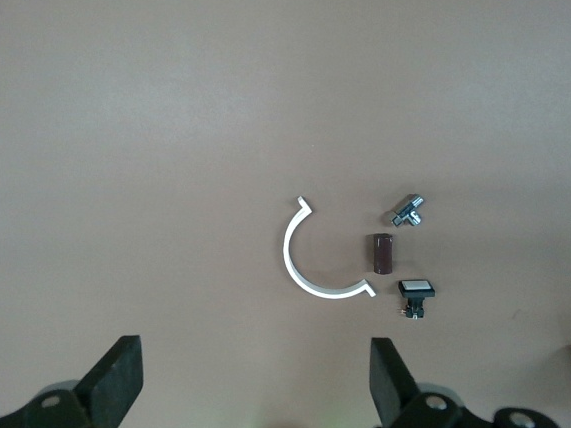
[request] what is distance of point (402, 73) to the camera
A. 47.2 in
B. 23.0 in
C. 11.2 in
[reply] B
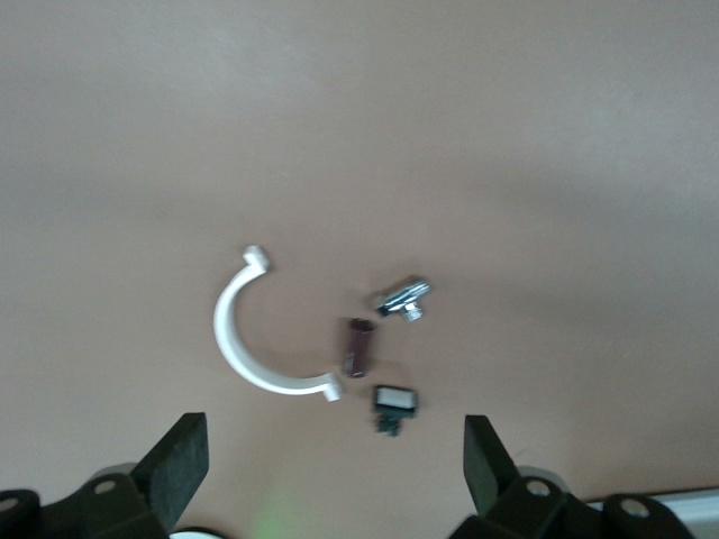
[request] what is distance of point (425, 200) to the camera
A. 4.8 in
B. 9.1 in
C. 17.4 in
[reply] C
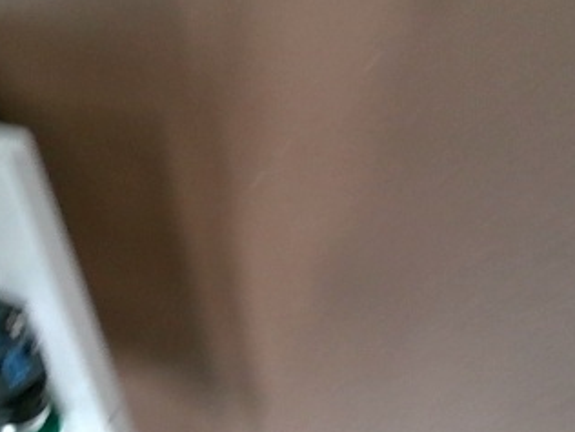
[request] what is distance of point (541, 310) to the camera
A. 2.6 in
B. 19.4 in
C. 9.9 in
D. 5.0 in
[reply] C
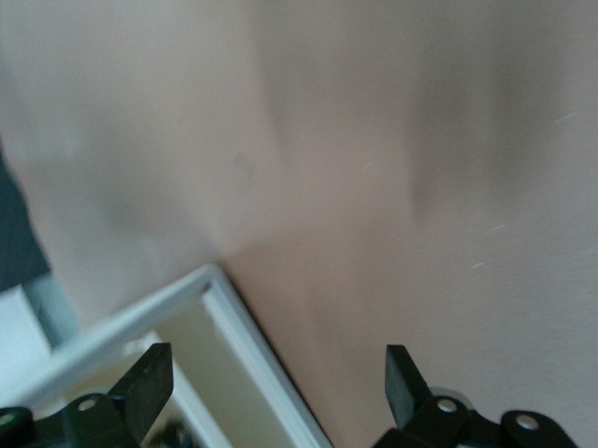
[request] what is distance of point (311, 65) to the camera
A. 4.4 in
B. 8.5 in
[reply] B
